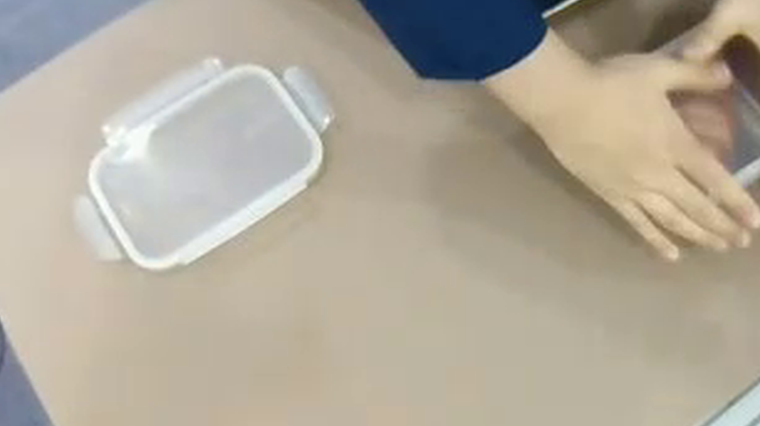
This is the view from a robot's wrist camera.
Guess how far the lid at (219, 144) is from the lens. I need it in inches. No need to be exact. Leave out the unit.
29

Is the lid at (219, 144) more than 4 in in width?
yes

